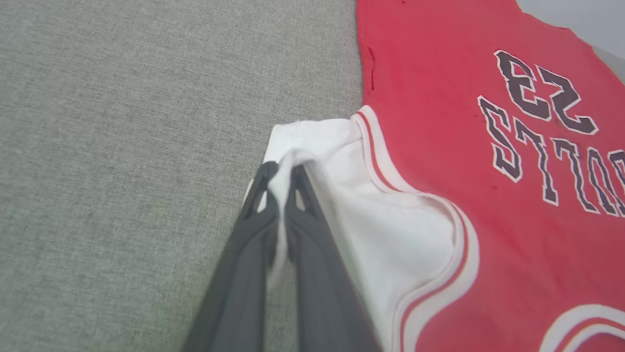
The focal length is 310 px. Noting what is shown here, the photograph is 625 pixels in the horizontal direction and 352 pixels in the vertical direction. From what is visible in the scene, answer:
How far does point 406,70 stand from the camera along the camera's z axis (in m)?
0.237

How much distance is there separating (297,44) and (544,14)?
2.240 ft

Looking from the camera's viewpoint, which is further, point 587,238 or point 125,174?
point 587,238

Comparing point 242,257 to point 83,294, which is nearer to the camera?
point 242,257

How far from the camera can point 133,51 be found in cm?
17.1

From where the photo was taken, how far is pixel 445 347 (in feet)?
0.502

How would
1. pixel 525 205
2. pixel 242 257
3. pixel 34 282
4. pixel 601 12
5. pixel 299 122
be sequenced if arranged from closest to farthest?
pixel 242 257, pixel 34 282, pixel 299 122, pixel 525 205, pixel 601 12

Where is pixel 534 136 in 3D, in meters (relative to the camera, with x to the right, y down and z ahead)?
(0.173, -0.031, 0.246)

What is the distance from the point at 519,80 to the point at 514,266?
18.9 centimetres

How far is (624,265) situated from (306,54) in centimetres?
25.7

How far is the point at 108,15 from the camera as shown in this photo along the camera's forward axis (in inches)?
7.03

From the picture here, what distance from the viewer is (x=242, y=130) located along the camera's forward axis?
0.171 metres

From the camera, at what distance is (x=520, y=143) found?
236 mm

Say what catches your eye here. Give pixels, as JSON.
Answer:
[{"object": "white sleeve", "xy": [371, 209]}]

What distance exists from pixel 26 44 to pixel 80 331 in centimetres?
15.6

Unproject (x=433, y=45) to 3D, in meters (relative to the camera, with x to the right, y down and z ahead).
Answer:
(0.106, -0.114, 0.268)

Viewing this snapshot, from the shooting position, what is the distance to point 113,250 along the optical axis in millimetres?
131

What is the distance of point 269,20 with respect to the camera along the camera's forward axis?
219 millimetres
